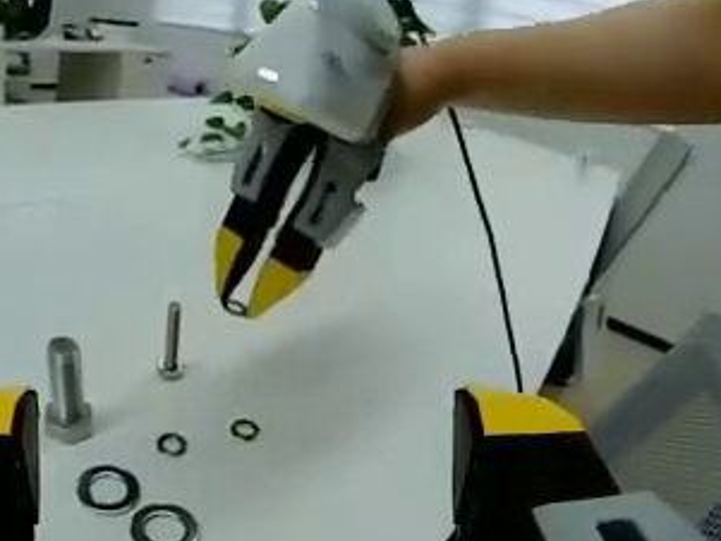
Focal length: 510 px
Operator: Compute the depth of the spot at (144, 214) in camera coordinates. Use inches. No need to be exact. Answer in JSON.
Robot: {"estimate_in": 23}
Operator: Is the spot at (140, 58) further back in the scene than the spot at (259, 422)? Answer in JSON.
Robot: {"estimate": true}
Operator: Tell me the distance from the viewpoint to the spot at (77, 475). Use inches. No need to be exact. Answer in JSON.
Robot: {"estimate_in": 10}
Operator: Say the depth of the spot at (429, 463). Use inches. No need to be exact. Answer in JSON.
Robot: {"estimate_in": 13}
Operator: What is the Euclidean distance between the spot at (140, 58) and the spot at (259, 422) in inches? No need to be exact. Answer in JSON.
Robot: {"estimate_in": 121}
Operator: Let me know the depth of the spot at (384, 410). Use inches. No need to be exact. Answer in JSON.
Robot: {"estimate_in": 15}
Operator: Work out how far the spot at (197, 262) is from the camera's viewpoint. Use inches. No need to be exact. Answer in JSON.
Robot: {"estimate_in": 20}
